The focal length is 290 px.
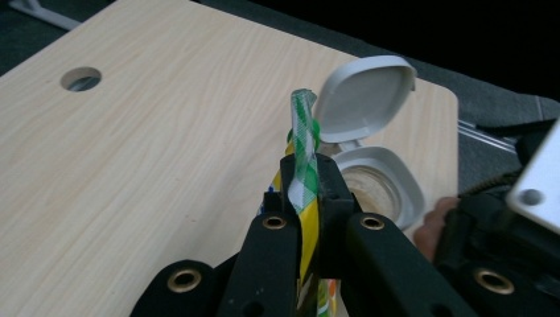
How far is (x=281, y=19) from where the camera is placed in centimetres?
159.7

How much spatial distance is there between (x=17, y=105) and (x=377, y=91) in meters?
0.417

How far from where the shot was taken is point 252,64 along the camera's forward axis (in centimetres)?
44.7

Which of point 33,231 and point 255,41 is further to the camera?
point 255,41

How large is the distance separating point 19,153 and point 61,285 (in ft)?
0.538

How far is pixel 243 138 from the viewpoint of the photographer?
1.200 ft

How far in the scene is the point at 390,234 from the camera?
0.067 metres

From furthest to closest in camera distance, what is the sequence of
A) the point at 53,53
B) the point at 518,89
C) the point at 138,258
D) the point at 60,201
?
1. the point at 518,89
2. the point at 53,53
3. the point at 60,201
4. the point at 138,258

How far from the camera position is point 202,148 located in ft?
1.146

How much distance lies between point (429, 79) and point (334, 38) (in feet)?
1.846

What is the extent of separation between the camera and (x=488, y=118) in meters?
1.446

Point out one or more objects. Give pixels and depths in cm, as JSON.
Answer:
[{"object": "pouch", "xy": [303, 164], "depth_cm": 8.8}, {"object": "container", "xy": [377, 178], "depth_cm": 25.5}]

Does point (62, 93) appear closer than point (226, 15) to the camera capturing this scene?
Yes

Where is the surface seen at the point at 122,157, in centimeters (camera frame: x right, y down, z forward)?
(-18.1, -0.1, 32.7)

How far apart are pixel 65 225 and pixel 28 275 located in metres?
0.048

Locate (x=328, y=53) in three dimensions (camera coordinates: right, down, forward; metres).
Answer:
(0.081, -0.179, 0.486)

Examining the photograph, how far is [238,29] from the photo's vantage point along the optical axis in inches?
19.32

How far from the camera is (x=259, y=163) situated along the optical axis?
1.142ft
